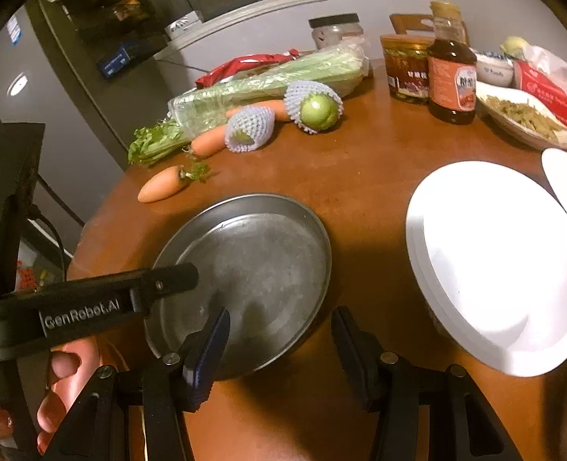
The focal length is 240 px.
Comparing the spot at (x=284, y=427) with the spot at (x=283, y=153), the object at greater depth is the spot at (x=283, y=153).
From the viewpoint of this photo, the spot at (x=198, y=189) is 0.258 m away.
The range from the camera to the spot at (x=279, y=47) is 0.948 m.
Weighing the spot at (x=232, y=142) against the spot at (x=78, y=237) for camera distance, the nearer is the spot at (x=232, y=142).
